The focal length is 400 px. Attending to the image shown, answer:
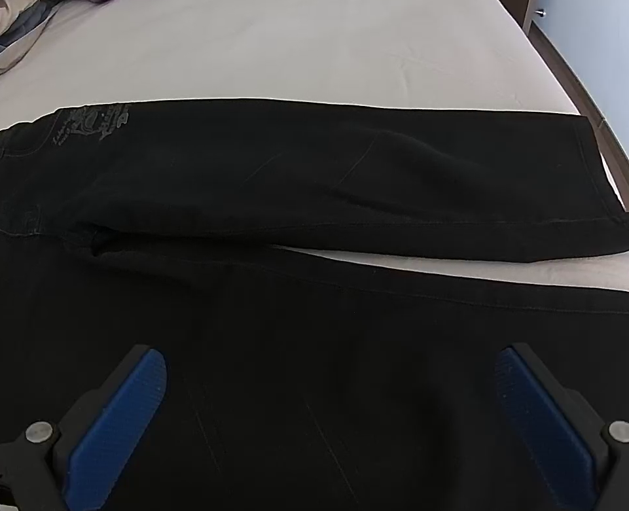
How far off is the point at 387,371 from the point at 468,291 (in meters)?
0.082

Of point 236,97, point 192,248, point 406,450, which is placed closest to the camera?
point 406,450

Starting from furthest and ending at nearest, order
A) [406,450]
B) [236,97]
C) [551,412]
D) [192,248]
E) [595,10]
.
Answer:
[595,10]
[236,97]
[192,248]
[406,450]
[551,412]

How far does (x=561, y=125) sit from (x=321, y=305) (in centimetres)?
32.5

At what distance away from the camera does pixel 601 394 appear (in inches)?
8.33

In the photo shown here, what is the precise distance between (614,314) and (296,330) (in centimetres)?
23.8

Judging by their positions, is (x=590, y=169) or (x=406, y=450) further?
(x=590, y=169)

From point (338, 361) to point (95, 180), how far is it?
285 mm

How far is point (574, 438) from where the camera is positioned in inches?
2.72

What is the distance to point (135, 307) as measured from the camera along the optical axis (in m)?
0.271

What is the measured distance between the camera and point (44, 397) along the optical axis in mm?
230

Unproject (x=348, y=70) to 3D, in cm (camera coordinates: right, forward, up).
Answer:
(4.2, 46.9, 23.1)

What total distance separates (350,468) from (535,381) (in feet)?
0.499

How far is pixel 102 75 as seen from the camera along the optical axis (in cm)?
51.7

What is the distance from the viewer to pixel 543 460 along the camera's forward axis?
79 mm

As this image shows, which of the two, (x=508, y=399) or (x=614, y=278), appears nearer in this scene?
(x=508, y=399)

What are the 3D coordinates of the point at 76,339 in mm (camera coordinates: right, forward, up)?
(-174, 256, -64)

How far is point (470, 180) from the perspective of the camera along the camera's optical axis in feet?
1.056

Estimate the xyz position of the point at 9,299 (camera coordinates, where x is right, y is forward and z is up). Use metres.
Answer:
(-0.261, 0.274, -0.044)

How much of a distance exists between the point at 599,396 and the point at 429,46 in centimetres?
49.3

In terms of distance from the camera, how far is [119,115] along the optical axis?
41.5 centimetres

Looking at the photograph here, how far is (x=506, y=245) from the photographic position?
286 mm

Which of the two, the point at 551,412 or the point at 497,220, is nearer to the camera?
the point at 551,412
